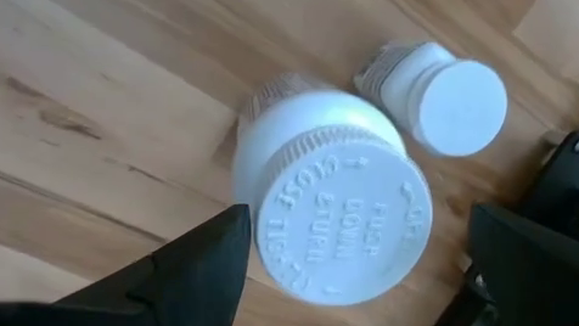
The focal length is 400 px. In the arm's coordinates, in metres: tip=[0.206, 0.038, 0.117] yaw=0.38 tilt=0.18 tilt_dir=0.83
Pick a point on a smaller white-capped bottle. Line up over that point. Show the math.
Smaller white-capped bottle: at (443, 96)
Spot straight below the gripper: (367, 218)
Error right in the picture: about 0.043 m
Error up in the picture: about 0.025 m
Picture right, in the arm's axes = (cos(yaw), sin(yaw)) = (cos(0.38), sin(0.38)) = (0.929, 0.371)
Picture up, in the arm's axes = (-sin(yaw), cos(yaw)) = (-0.371, 0.929)
Move = error right * picture right + error up * picture up = 0.043 * (0.929, 0.371) + 0.025 * (-0.371, 0.929) = (0.031, 0.039) m
Goal = tip + move = (0.206, 0.038) + (0.031, 0.039) = (0.237, 0.077) m
Length of the move = sqrt(0.031^2 + 0.039^2) = 0.050 m
Lined up already (within 0.02 m)? 0.050 >= 0.02, so no
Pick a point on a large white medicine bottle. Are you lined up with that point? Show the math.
Large white medicine bottle: at (333, 206)
Spot straight below the gripper: (367, 218)
Error right in the picture: about -0.010 m
Error up in the picture: about 0.005 m
Picture right, in the arm's axes = (cos(yaw), sin(yaw)) = (cos(0.38), sin(0.38)) = (0.929, 0.371)
Picture up, in the arm's axes = (-sin(yaw), cos(yaw)) = (-0.371, 0.929)
Move = error right * picture right + error up * picture up = -0.010 * (0.929, 0.371) + 0.005 * (-0.371, 0.929) = (-0.011, 0.001) m
Goal = tip + move = (0.206, 0.038) + (-0.011, 0.001) = (0.195, 0.039) m
Length of the move = sqrt((-0.011)^2 + 0.001^2) = 0.011 m
Lined up (within 0.02 m)? 0.011 < 0.02, so yes
